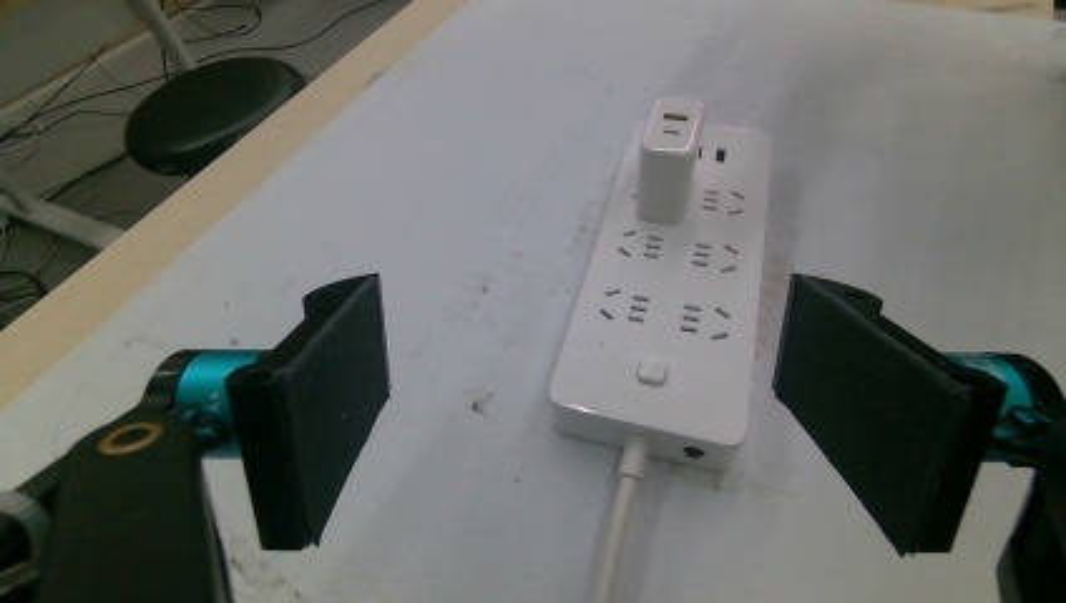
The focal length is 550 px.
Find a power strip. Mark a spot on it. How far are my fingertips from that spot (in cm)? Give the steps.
Where the fingertips would meet: pixel (579, 337), depth ≈ 11.4 cm
Power strip: pixel (657, 358), depth ≈ 25.1 cm
Ahead = object depth − fingertip depth = 25.1 − 11.4 = 13.7 cm
Right of the fingertips ≈ 4.7 cm
Down from the fingertips ≈ 1.8 cm
Straight-line distance = √(ahead² + right² + down²) = √(13.7² + 4.7² + 1.8²) = 14.6 cm
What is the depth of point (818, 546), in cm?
22.3
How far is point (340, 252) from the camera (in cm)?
35.5
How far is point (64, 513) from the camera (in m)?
0.053
